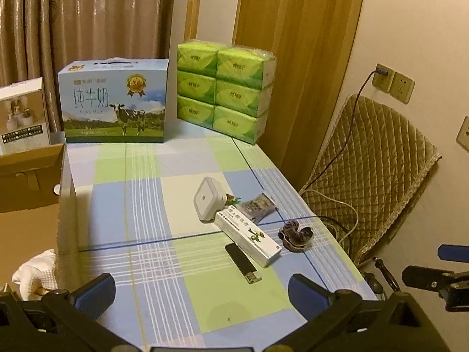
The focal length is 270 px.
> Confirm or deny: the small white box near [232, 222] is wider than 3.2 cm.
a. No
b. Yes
b
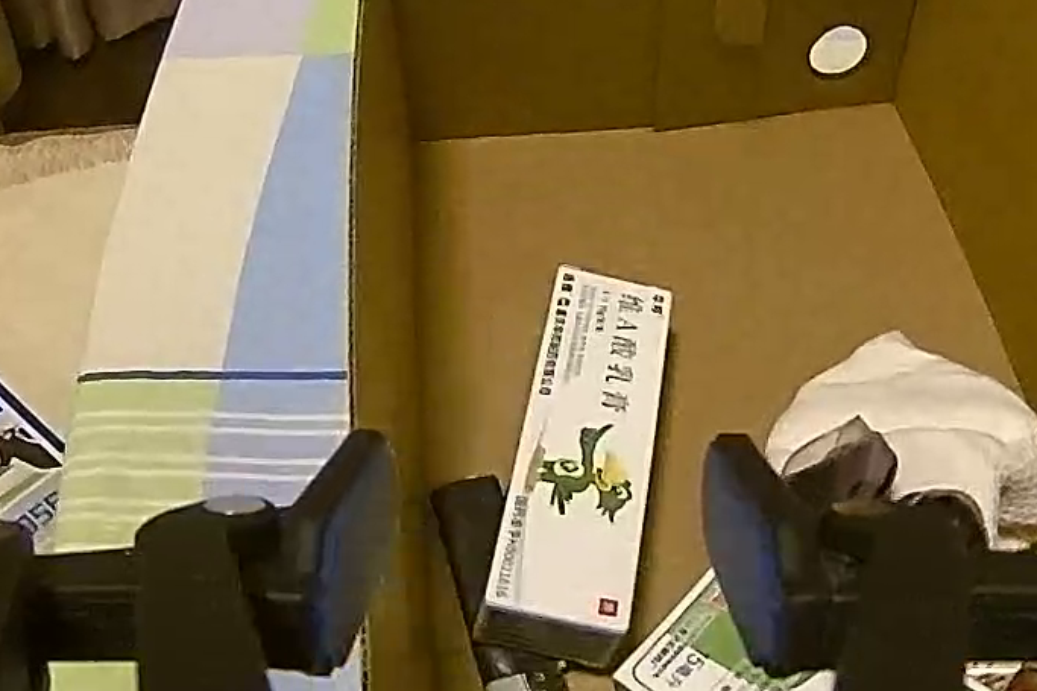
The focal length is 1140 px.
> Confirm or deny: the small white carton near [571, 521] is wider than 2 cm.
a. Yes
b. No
a
